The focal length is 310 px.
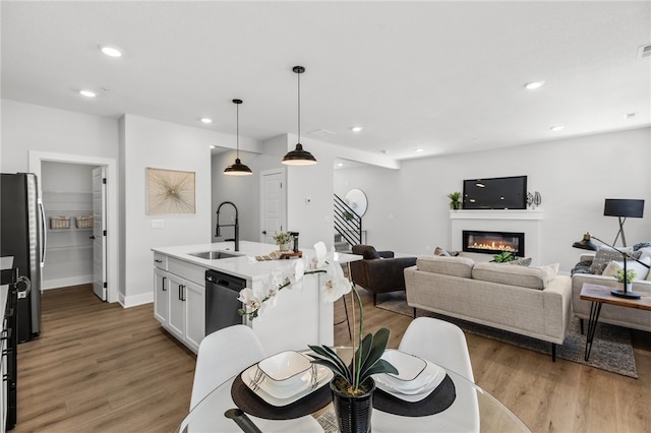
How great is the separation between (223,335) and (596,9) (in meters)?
3.08

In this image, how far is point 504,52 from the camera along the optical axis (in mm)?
2658

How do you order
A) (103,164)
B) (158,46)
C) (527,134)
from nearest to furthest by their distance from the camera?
1. (158,46)
2. (103,164)
3. (527,134)

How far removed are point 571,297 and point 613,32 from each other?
7.89 ft

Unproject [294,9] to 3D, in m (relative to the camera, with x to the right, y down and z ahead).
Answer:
(-0.21, -1.39, 2.10)

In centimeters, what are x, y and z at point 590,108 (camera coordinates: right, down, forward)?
(349, -143, 412)

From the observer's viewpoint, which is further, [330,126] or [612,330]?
[330,126]

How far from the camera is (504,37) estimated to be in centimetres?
243

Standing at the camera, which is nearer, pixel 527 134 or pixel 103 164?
pixel 103 164

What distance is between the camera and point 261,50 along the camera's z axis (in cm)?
262

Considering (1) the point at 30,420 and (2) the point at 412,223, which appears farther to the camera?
(2) the point at 412,223

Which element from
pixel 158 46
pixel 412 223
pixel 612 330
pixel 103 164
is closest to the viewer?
pixel 158 46

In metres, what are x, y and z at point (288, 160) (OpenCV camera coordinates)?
(-0.38, -0.58, 3.23)

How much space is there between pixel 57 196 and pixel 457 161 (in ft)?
26.4

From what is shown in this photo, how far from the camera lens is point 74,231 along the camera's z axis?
5477 millimetres

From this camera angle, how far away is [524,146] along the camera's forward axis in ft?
21.3

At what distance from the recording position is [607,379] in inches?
94.5

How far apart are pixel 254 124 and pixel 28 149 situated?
9.29 feet

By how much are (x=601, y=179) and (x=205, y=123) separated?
6.92m

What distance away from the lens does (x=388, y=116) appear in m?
4.49

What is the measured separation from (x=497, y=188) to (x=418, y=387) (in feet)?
22.3

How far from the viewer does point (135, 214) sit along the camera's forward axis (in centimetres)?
440

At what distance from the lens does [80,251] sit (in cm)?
555
